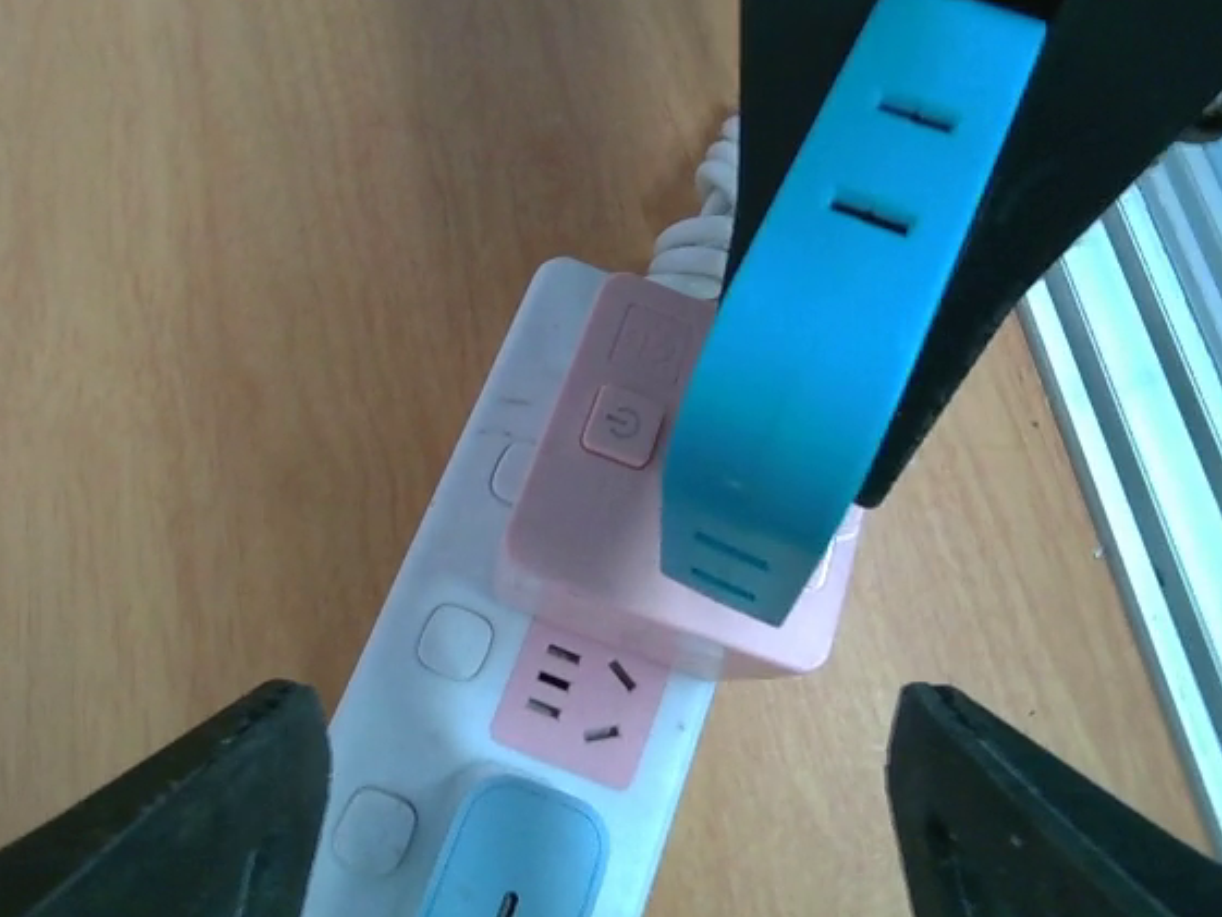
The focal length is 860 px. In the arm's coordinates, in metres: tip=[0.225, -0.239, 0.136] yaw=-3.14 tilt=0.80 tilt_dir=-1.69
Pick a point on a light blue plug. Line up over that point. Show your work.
Light blue plug: pixel (519, 867)
Going straight down, the gripper lands at: (555, 731)
Offset right in the image ≈ -0.007 m
Offset up in the image ≈ -0.025 m
Image right, in the arm's axes = (cos(yaw), sin(yaw)) = (cos(-3.14), sin(-3.14)) = (-1.000, -0.002)
Image up, in the arm's axes = (-sin(yaw), cos(yaw)) = (0.002, -1.000)
Move = offset right · image right + offset up · image up = -0.007 · (-1.000, -0.002) + (-0.025) · (0.002, -1.000) = (0.007, 0.025) m
Target = tip + move = (0.225, -0.239) + (0.007, 0.025) = (0.232, -0.214) m
Length of the move = √(0.007² + 0.025²) = 0.026 m
Already lined up (within 0.02 m)? 0.026 ≥ 0.02, so no
